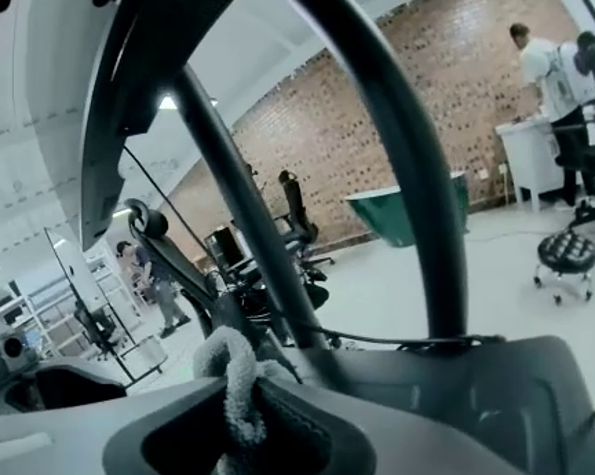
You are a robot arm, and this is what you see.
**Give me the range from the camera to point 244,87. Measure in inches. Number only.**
110.9

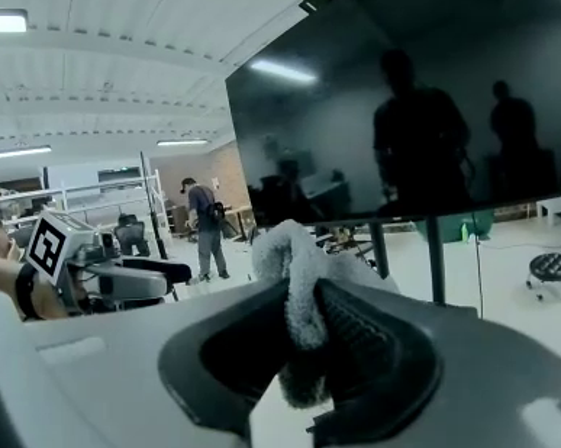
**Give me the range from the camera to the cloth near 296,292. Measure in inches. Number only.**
4.0

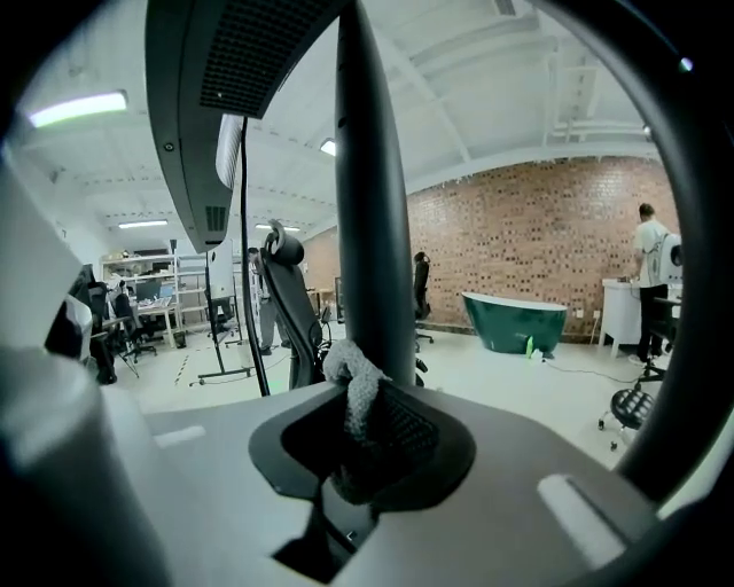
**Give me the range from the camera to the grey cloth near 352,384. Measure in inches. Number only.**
3.6

